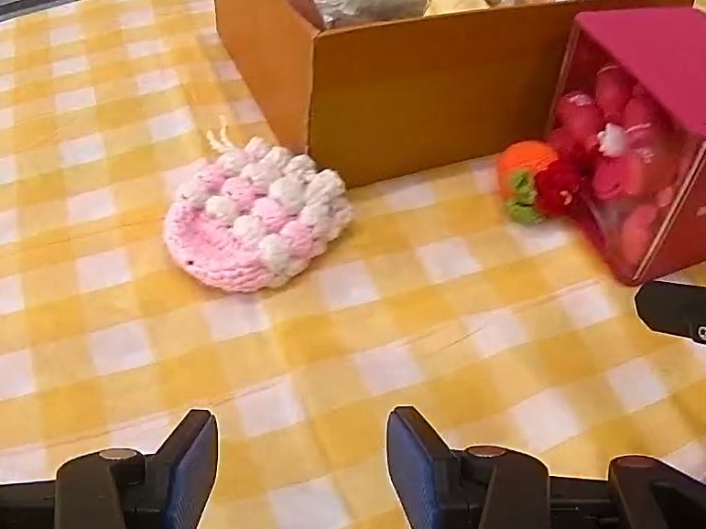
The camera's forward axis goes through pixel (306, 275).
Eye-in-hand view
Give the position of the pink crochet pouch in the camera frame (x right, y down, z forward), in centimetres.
(-2.4, -1.7, 35.1)

